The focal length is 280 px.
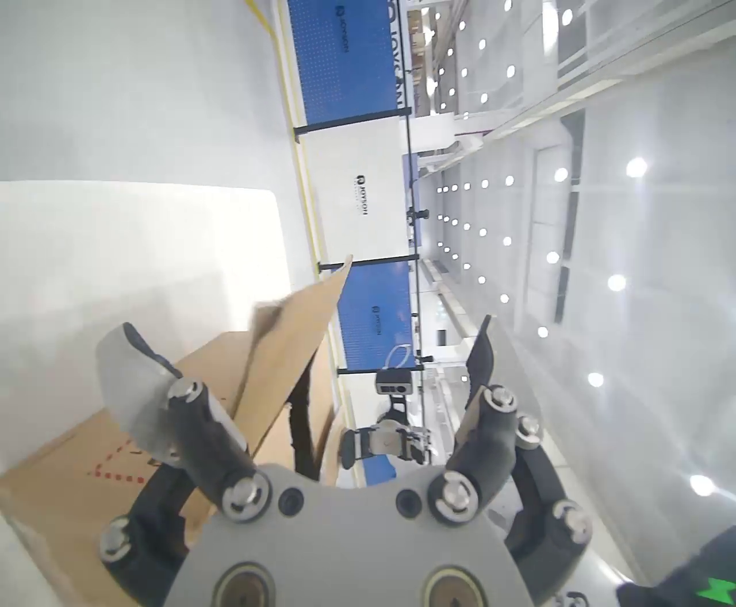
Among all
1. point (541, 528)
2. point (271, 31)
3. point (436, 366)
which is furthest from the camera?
point (436, 366)

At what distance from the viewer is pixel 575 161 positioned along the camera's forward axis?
4497mm

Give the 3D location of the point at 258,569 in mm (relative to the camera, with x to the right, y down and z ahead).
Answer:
(-17, 47, 47)

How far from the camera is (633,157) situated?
3.510 meters

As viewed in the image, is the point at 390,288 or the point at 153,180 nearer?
the point at 153,180

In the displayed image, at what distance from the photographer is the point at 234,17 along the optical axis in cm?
168.7

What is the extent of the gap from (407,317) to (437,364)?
3426 mm

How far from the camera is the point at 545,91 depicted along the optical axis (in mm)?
4009

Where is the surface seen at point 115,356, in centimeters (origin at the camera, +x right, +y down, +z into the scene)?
(-7.0, 1.4, 7.9)

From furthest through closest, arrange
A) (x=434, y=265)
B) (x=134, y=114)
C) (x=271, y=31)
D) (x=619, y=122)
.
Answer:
(x=434, y=265), (x=619, y=122), (x=271, y=31), (x=134, y=114)

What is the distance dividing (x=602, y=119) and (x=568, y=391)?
14.774 feet

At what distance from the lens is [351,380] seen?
12.266 ft

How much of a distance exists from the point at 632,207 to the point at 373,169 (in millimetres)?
3889

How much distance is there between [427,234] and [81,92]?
7809 millimetres

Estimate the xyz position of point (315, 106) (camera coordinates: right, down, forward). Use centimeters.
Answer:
(-34.3, -194.2, 257.5)

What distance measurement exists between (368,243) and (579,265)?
4076 mm

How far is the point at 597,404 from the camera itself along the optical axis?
13.848 feet

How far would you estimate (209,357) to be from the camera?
13.00 inches

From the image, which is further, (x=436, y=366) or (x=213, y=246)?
(x=436, y=366)

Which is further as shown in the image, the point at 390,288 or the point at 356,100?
the point at 390,288

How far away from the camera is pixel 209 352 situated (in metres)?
0.348

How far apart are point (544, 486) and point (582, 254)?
236.38 inches

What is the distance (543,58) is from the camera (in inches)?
150.38
